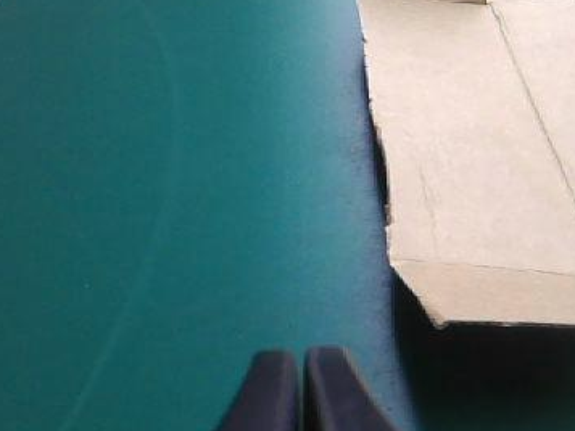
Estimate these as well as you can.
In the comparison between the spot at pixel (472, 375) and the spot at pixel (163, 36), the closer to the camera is the spot at pixel (472, 375).
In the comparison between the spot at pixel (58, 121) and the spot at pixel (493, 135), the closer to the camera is the spot at pixel (493, 135).
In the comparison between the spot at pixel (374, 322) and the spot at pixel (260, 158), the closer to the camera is the spot at pixel (374, 322).
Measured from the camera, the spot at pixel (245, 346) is 0.353 meters away.
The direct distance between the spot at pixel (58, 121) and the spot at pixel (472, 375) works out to 0.327 meters.
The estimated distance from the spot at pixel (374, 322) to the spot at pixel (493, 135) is 0.152 meters.
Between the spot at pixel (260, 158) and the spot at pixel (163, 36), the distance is 0.190 meters.
